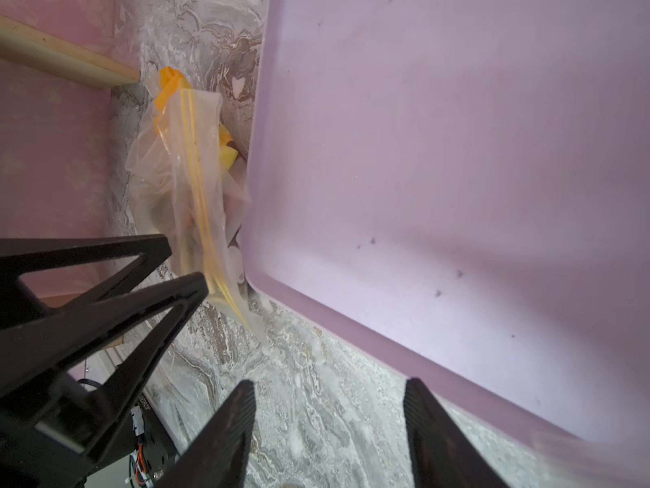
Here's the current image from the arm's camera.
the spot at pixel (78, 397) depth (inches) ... 4.2
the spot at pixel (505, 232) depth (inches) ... 5.0
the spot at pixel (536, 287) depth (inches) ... 4.7
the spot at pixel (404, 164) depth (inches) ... 6.0
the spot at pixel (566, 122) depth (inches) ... 4.4
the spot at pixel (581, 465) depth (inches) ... 4.5
